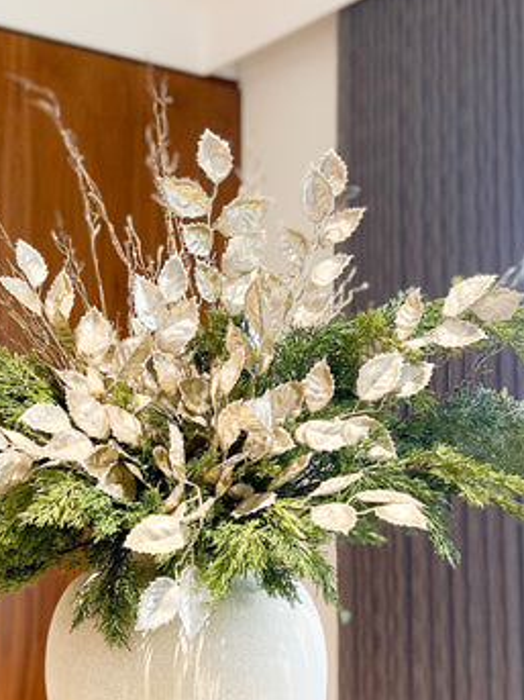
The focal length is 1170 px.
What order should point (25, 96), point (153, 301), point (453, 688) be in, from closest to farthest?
point (153, 301) → point (453, 688) → point (25, 96)

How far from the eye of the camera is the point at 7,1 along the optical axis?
10.0 feet

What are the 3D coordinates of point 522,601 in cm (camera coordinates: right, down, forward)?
(53, 51, 242)

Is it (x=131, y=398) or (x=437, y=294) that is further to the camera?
(x=437, y=294)

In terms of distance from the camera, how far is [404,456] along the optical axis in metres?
1.07

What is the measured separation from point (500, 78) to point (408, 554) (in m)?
1.07

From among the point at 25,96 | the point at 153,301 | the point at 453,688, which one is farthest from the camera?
the point at 25,96

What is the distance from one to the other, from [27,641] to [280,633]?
2.11 metres

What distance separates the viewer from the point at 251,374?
1047 mm

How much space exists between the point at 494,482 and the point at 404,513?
0.40 feet

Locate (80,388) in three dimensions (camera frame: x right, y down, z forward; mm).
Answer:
(-148, 32, 945)

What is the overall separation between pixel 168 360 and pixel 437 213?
180cm

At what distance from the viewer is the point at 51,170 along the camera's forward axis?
10.3 feet

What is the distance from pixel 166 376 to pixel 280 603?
0.23 metres

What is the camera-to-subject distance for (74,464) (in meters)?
0.99

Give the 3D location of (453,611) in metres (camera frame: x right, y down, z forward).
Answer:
(0.41, 0.56, 2.56)

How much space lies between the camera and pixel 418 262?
2.74m

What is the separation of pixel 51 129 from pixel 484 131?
1180mm

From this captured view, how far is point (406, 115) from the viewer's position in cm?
282

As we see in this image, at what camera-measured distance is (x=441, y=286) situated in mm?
2672

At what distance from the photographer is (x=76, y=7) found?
10.5 feet

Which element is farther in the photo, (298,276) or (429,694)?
(429,694)

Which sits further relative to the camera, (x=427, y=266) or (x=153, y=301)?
(x=427, y=266)
